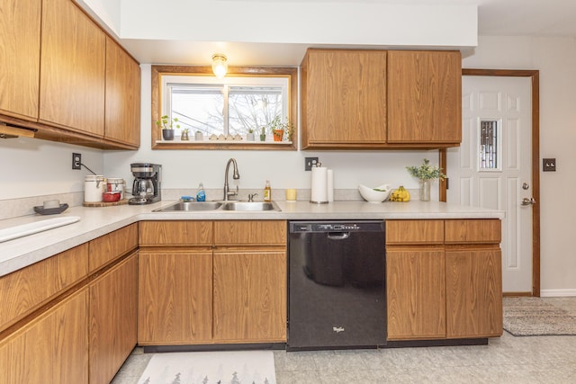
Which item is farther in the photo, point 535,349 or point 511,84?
point 511,84

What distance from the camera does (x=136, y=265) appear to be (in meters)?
1.85

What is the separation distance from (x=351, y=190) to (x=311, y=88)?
91 cm

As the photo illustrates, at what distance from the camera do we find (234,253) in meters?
1.90

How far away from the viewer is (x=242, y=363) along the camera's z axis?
1.83 meters

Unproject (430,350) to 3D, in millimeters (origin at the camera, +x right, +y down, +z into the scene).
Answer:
(904, 1004, 1988)

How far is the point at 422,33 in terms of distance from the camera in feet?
7.36

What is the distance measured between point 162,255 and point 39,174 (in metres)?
0.88

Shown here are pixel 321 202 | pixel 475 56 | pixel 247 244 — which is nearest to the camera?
pixel 247 244

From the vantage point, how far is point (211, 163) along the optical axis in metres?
2.63

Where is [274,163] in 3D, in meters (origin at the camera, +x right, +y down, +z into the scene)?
(-0.11, -0.24, 2.66)

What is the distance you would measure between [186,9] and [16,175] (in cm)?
146

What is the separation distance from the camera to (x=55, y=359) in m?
1.11

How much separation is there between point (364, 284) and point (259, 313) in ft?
2.16

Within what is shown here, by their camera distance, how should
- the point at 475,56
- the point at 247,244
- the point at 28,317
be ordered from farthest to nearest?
the point at 475,56 → the point at 247,244 → the point at 28,317

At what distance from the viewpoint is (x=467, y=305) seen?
77.3 inches

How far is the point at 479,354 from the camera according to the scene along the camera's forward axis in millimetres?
1938

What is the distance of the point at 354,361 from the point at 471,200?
1.87 m

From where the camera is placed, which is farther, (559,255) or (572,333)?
(559,255)

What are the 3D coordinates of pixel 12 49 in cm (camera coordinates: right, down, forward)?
(-108, -56, 123)

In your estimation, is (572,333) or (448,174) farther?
(448,174)

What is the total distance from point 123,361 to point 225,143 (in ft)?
5.37

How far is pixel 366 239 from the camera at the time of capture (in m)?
1.92
